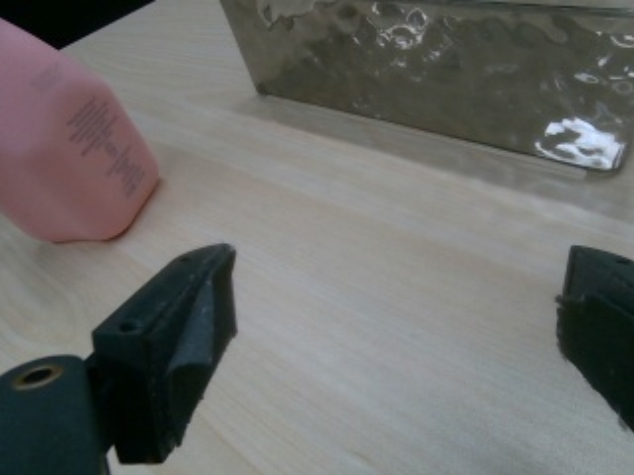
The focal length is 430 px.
Is point <111, 329> less than 0.04 m out from the lens?
(a) No
(b) Yes
a
Give me the depth of point <575, 58>.
(a) 0.167 m
(b) 0.262 m
a
Point <0, 216>: how much farther than point <254, 335>?
(a) 0.202 m
(b) 0.121 m
b
